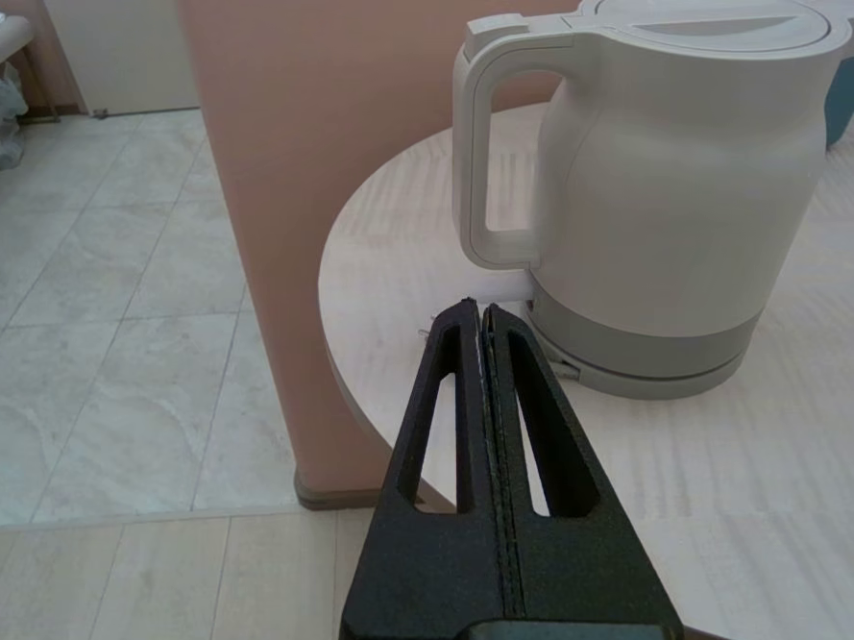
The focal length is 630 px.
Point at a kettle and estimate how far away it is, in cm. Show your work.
Location: (673, 192)
Opposite edges: (452, 199), (810, 199)
Span in pixels = 810 - 452 = 358 px
Physical span ≈ 17.3 cm
Distance from the camera = focal length × physical span / span in pixels = 630 × 17.3 / 358 = 30.4 cm
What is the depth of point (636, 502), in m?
0.311
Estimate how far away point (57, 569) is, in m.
1.159
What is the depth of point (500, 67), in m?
0.278
